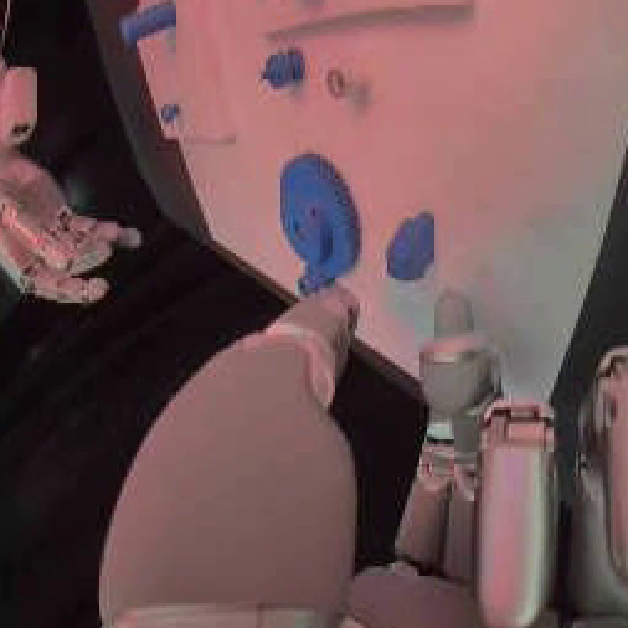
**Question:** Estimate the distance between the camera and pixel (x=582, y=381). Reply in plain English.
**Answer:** From where the picture was taken, pixel (x=582, y=381) is about 120 mm away.

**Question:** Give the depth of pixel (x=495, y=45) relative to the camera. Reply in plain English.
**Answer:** The depth at pixel (x=495, y=45) is 89 mm.

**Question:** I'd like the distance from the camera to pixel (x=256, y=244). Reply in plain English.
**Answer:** Pixel (x=256, y=244) is at a depth of 314 mm.

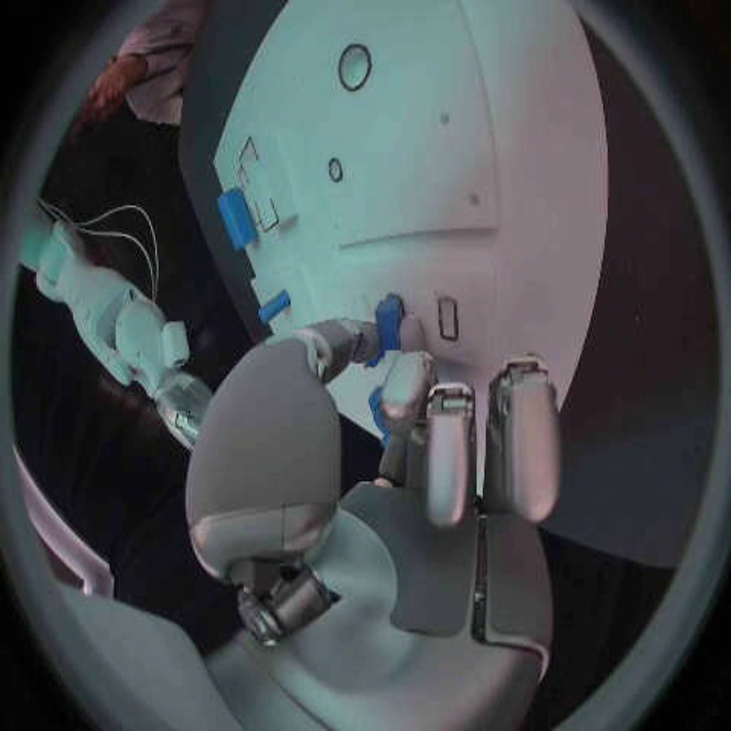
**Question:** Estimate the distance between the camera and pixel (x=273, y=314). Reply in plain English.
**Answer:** From where the picture was taken, pixel (x=273, y=314) is about 208 mm away.

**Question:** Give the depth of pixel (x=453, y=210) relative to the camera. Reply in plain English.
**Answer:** The depth at pixel (x=453, y=210) is 80 mm.

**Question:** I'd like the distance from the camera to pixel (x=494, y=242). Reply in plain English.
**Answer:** Pixel (x=494, y=242) is at a depth of 79 mm.

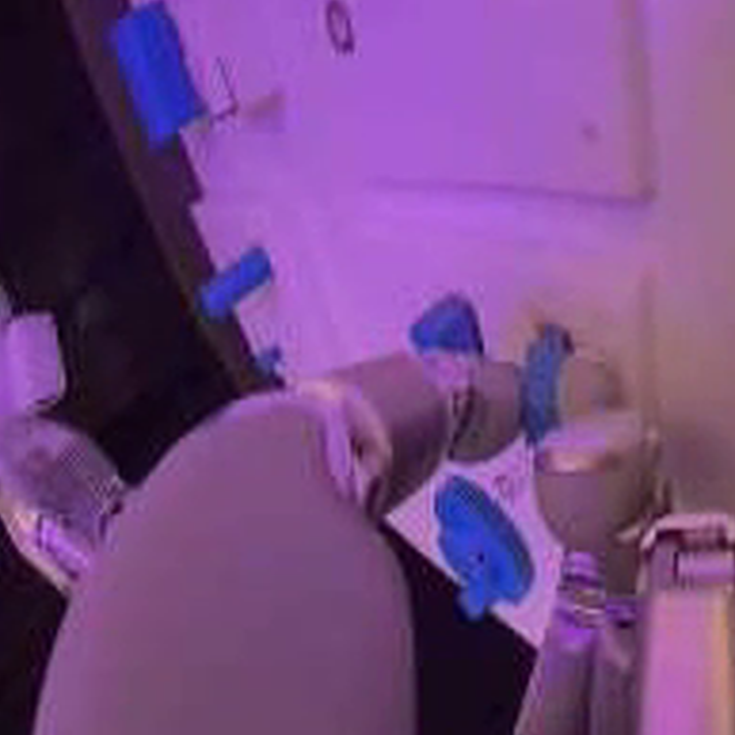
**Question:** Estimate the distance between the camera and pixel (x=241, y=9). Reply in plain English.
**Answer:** From where the picture was taken, pixel (x=241, y=9) is about 187 mm away.

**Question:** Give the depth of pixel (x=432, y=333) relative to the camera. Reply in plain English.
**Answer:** The depth at pixel (x=432, y=333) is 149 mm.

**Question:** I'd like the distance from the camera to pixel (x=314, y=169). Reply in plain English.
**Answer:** Pixel (x=314, y=169) is at a depth of 203 mm.

